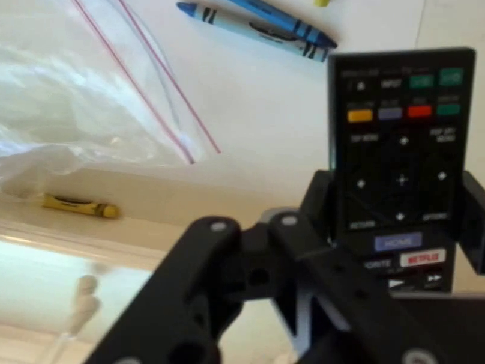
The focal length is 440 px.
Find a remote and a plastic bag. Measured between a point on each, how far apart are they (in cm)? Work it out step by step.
Remote: pixel (401, 91), depth ≈ 14.2 cm
Plastic bag: pixel (54, 98), depth ≈ 29.5 cm
Gap across the image ≈ 20.0 cm
Depth gap = 29.5 - 14.2 = 15.3 cm
Total distance = √(gap across the image² + depth gap²) = √(20.0² + 15.3²) = 25.2 cm
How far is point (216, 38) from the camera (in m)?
0.262
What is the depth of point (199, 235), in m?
0.114
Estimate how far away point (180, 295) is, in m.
0.092
